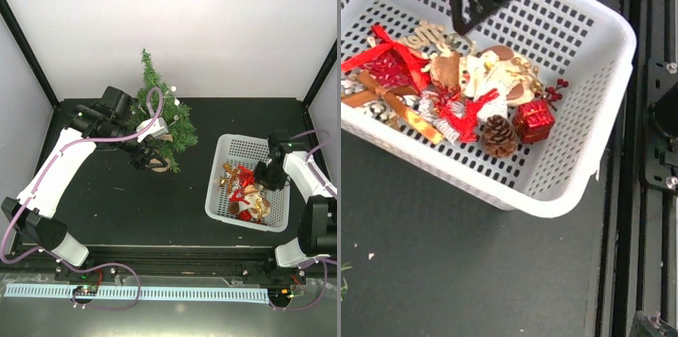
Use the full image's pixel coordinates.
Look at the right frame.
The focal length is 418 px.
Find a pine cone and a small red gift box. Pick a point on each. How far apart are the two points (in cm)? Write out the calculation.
Pine cone: pixel (497, 135), depth ≈ 43.3 cm
Small red gift box: pixel (535, 119), depth ≈ 44.9 cm
Difference in the image plane ≈ 4.6 cm
Depth difference = 44.9 - 43.3 = 1.6 cm
Straight-line distance = sqrt(difference in the image plane^2 + depth difference^2) = sqrt(4.6^2 + 1.6^2) = 4.9 cm
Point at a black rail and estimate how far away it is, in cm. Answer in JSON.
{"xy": [624, 257], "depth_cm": 46.1}
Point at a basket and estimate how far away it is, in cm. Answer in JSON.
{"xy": [587, 151], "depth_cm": 37.3}
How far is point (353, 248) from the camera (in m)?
0.40
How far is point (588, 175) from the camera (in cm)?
36.2
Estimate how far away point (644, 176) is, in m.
0.49
